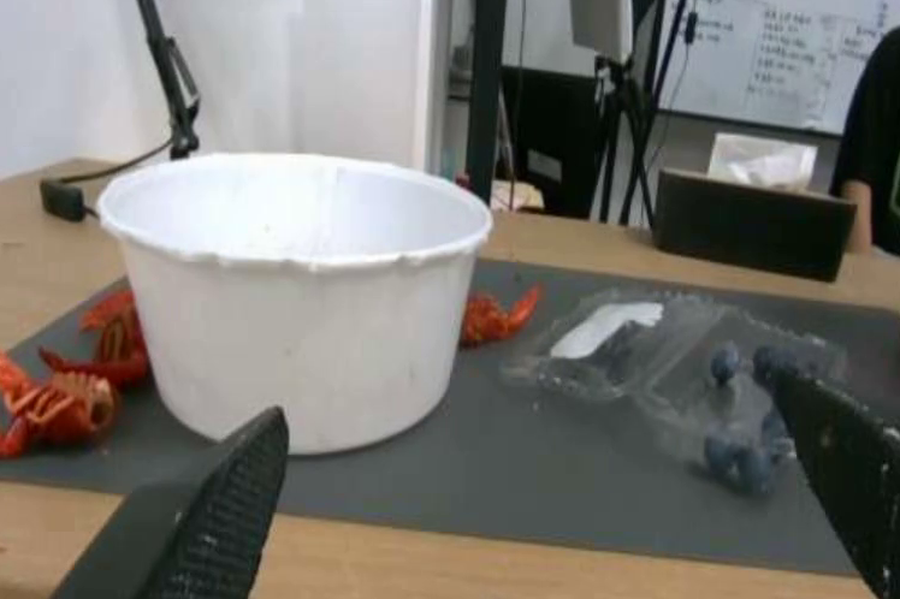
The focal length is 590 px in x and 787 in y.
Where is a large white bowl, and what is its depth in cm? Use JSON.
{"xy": [300, 284], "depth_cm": 27.4}
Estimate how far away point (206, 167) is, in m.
0.42
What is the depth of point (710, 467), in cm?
35.3
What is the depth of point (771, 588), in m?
0.28
